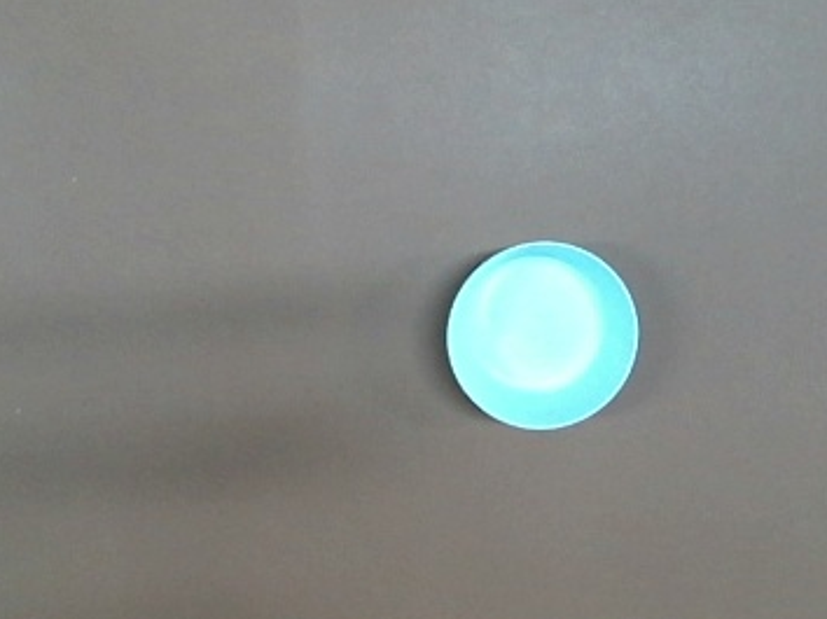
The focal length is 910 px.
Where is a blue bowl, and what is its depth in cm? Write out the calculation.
Position in the image: (545, 330)
Edges: (447, 335), (638, 335)
Size in the image = 638 - 447 = 191 px
Physical size: about 12.4 cm
Distance = focal length * physical size / size in the image = 910 * 12.4 / 191 = 59.1 cm
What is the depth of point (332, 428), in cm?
62.9
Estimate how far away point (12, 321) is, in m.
0.62
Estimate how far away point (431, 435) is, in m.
0.63
